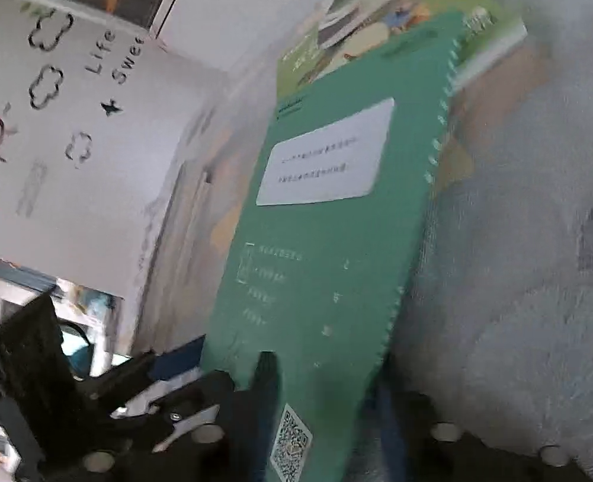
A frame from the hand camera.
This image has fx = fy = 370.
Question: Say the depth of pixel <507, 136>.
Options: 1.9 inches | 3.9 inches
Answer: 3.9 inches

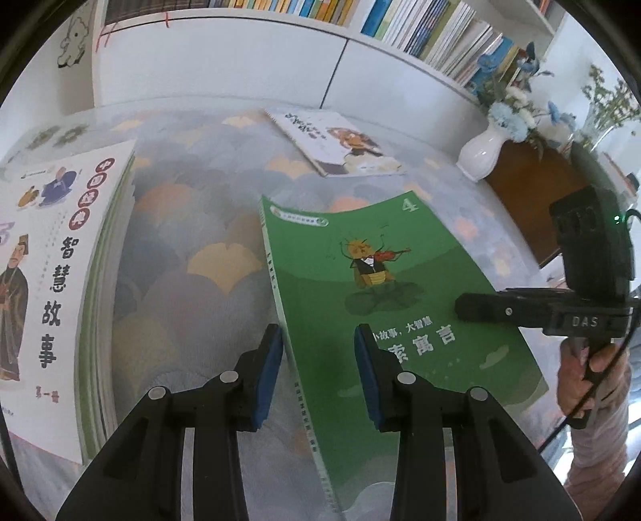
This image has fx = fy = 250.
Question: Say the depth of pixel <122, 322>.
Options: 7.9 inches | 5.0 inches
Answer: 5.0 inches

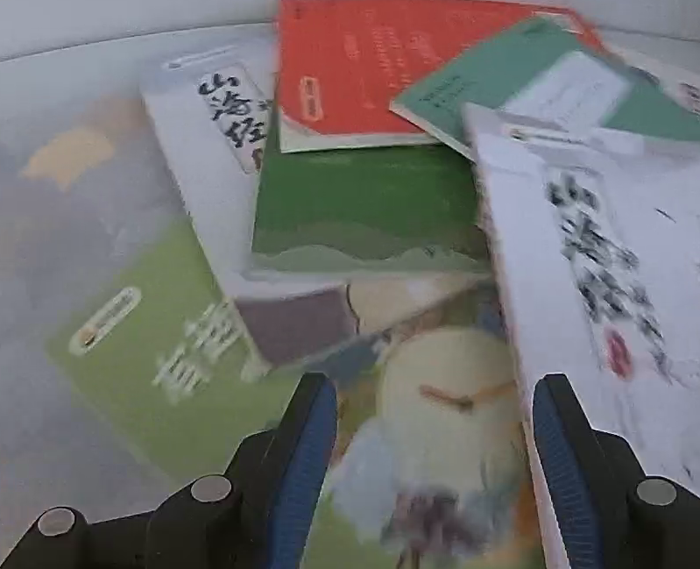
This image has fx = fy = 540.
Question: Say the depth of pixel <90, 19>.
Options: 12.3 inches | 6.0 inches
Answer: 12.3 inches

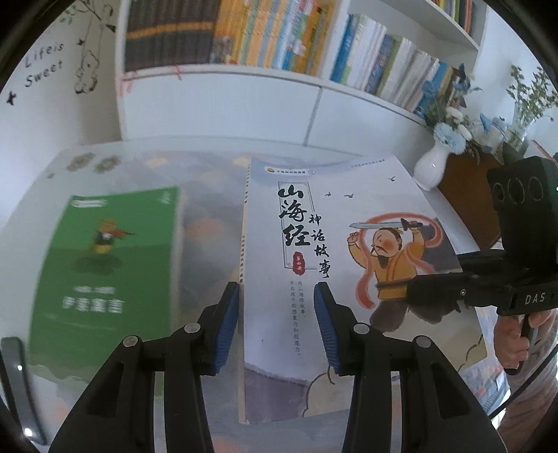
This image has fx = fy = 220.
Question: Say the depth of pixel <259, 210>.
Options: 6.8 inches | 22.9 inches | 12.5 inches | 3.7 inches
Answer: 6.8 inches

